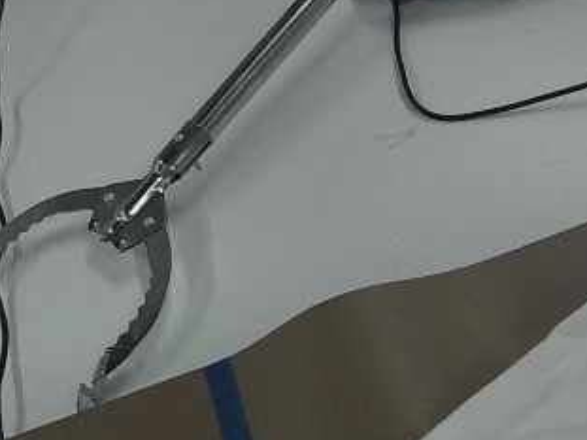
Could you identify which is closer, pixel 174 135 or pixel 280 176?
pixel 280 176

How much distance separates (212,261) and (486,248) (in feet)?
0.475

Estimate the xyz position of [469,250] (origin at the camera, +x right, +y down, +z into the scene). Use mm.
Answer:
(88, 16, 450)

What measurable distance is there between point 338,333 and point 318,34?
31.8 cm

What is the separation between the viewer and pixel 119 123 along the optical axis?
577 millimetres

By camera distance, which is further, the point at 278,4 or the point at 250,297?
the point at 278,4

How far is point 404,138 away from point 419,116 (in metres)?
0.018

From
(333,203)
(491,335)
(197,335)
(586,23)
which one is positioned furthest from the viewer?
(586,23)

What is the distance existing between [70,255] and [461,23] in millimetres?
274

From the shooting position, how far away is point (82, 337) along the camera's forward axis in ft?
1.532

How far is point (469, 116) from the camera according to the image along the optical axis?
0.506 metres

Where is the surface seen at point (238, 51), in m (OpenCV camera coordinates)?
(-0.037, -0.110, 0.593)

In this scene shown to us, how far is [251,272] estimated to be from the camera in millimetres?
471

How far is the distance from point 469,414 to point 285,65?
345 millimetres

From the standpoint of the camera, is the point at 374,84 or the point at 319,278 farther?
the point at 374,84

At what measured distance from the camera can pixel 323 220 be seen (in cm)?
48.4

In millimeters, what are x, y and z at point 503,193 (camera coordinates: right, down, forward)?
(108, -13, 469)

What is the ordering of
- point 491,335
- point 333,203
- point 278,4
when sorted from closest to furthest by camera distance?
point 491,335
point 333,203
point 278,4

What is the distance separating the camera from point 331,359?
30.2 centimetres

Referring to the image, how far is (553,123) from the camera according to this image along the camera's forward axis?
19.35 inches

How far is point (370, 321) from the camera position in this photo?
30.6cm

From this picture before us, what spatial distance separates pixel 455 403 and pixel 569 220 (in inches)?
7.61

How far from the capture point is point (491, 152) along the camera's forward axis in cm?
48.9
